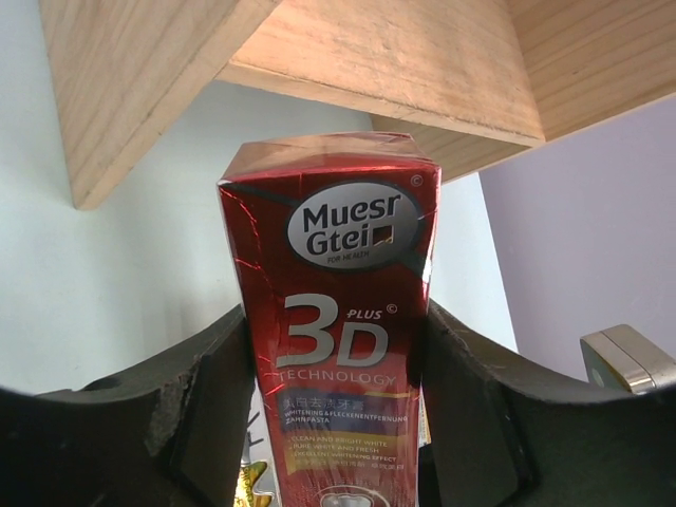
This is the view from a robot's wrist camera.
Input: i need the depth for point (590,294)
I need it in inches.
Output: 28.9 inches
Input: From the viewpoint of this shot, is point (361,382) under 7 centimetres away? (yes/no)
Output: no
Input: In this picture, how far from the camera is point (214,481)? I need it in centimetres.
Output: 9.2 centimetres
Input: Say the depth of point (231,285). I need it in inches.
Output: 15.1 inches
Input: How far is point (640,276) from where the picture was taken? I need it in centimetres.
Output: 68.1 centimetres
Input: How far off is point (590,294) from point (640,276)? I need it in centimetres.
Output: 8.1 centimetres
